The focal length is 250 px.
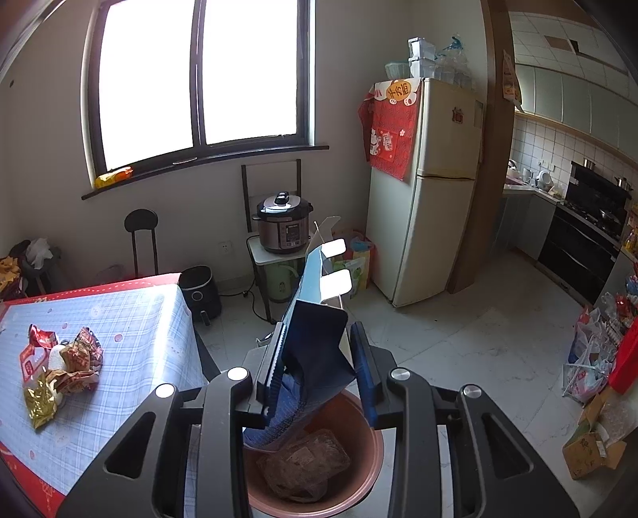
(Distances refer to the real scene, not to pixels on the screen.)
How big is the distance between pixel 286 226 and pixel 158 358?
898 mm

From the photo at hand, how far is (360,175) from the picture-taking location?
159.2cm

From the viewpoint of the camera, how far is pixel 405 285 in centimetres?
142.2

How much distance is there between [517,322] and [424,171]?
53.41 inches

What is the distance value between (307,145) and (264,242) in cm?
68.0

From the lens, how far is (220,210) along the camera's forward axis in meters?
1.385

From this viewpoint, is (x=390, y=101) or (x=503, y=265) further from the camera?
(x=503, y=265)

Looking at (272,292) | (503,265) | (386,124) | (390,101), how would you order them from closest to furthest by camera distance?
(390,101)
(386,124)
(272,292)
(503,265)

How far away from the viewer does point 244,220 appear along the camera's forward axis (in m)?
1.483

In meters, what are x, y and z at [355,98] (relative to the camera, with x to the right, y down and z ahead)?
(0.239, -1.055, 1.285)

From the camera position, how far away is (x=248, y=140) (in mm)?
1356

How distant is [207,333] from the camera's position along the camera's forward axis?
133.5cm

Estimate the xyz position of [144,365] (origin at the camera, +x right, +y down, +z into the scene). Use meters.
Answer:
(-0.319, 0.185, 0.341)

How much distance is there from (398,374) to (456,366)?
4.624 ft

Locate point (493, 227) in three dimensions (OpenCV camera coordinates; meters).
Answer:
(1.506, -0.322, 1.690)

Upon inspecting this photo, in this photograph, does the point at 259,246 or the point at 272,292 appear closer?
the point at 259,246

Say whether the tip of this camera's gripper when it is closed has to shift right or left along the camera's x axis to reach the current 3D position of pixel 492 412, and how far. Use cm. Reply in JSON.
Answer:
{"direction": "right", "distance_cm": 5.1}

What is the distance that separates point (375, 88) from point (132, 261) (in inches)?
73.16

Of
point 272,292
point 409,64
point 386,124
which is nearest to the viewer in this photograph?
point 409,64

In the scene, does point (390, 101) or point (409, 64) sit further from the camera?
point (390, 101)

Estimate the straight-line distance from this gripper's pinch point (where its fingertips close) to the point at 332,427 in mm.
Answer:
420

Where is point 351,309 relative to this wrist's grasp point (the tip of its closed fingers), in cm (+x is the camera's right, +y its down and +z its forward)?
(21.6, 24.6, 142.4)

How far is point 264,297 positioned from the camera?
1398 millimetres

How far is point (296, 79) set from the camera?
1250 millimetres

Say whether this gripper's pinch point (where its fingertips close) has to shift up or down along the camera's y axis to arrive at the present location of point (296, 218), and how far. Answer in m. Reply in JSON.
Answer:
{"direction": "up", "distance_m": 0.261}

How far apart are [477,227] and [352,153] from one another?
0.974 metres

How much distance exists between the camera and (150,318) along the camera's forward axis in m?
0.466
